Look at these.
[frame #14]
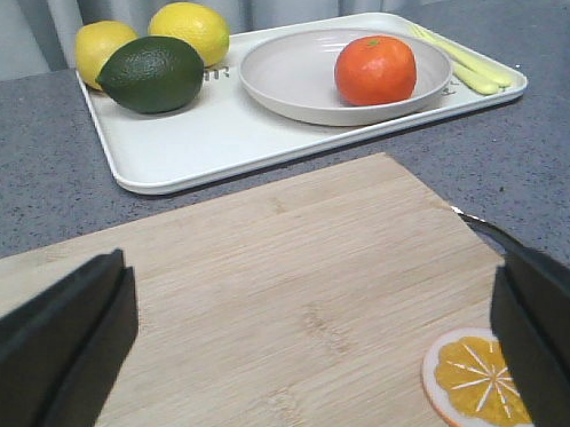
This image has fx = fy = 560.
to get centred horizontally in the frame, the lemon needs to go right.
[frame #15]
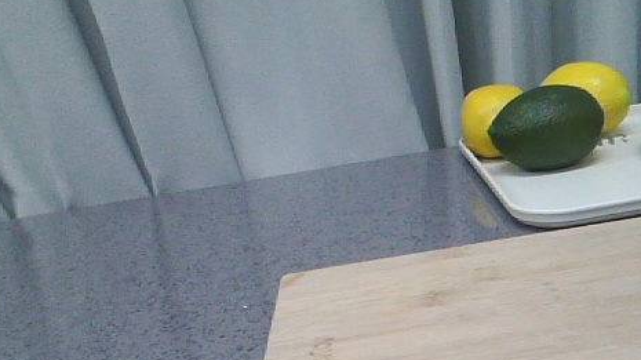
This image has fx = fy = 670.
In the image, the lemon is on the right.
